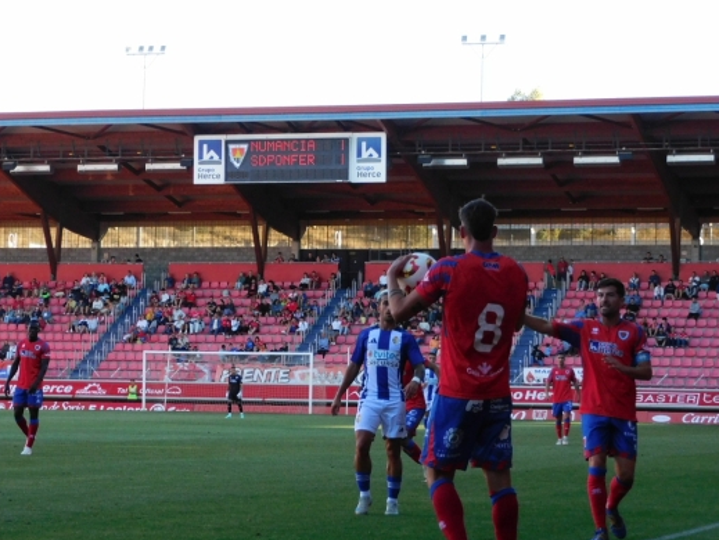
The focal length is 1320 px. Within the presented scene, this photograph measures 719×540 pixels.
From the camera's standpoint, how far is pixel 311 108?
46506mm

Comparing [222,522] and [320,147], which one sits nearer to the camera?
[222,522]

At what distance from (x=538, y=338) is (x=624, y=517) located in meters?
36.1

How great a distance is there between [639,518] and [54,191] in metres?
47.7

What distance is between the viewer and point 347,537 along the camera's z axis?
10.8m

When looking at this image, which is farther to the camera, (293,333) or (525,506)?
(293,333)

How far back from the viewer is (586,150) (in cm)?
4810

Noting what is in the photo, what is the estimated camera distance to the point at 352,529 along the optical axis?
11.4m

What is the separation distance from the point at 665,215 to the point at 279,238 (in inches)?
665

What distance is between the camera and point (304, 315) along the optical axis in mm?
54046

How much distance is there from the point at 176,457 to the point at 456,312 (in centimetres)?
1422

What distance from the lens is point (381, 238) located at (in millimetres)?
58984

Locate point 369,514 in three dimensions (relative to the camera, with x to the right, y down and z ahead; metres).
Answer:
(0.09, 2.36, 12.77)

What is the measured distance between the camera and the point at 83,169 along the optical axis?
159 ft

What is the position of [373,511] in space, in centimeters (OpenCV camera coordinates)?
(14, 239, 1309)

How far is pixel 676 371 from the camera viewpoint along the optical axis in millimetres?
46113

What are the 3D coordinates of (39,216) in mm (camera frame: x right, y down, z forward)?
(-14784, -2465, 61027)

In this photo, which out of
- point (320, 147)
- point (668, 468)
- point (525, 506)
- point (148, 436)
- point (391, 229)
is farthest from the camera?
point (391, 229)

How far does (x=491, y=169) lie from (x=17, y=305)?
69.8 ft

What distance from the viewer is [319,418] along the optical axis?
140 ft

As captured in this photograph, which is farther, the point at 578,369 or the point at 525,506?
the point at 578,369

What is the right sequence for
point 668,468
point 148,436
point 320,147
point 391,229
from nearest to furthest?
point 668,468, point 148,436, point 320,147, point 391,229

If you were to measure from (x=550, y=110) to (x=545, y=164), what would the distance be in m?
5.93
